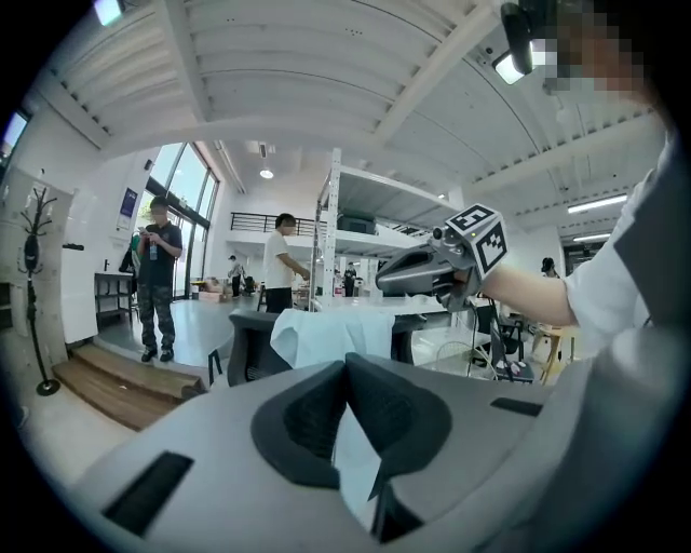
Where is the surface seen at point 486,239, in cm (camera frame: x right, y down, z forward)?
(17.3, -4.1, 16.0)

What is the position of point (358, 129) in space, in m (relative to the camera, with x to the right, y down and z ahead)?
(0.171, -1.669, 1.525)

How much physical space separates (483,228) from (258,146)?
675.3 cm

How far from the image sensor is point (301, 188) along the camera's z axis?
22.548 ft

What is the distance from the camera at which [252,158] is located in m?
4.950

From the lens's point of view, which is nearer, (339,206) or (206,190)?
(339,206)

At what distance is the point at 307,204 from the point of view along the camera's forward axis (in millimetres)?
6990

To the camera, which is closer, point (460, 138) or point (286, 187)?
point (460, 138)

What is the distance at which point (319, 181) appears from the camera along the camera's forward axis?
7011 millimetres

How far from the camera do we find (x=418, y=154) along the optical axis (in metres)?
1.828

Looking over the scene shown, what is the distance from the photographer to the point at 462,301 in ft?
0.667

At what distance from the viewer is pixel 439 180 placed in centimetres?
196.4

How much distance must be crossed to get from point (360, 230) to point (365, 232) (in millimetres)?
46

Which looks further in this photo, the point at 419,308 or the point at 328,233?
the point at 419,308

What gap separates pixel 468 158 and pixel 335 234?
2.435m

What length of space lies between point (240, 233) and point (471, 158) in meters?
7.679

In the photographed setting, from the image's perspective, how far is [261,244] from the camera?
6538mm
